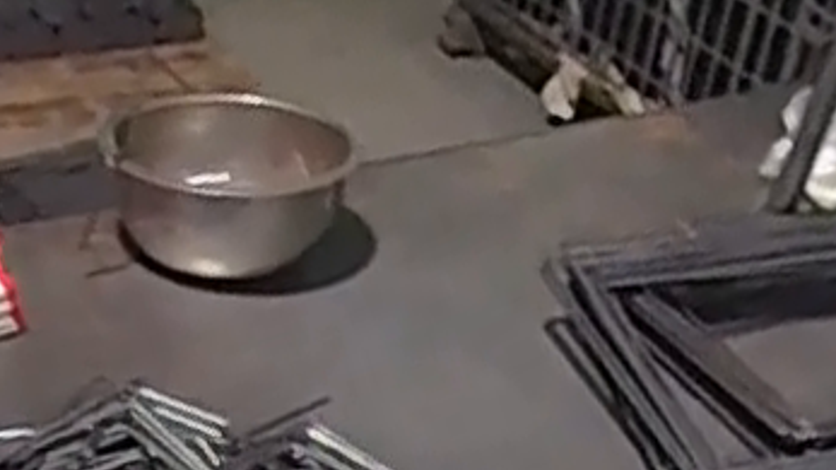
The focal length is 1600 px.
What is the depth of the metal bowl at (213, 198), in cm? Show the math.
Edge pixels: (104, 160), (355, 160)
Real size ≈ 15.2 cm
Size in pixels = 355 - 104 = 251 px
Distance from the camera = focal length · real size / size in pixels = 1600 · 15.2 / 251 = 96.9 cm
